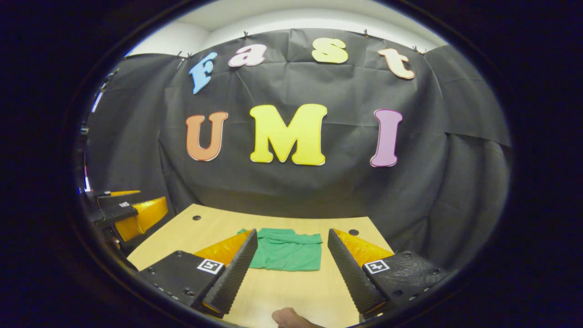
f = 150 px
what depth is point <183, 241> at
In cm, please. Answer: 43.6
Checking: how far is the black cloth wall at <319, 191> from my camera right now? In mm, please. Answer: 692
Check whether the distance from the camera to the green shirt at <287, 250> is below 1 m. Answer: yes
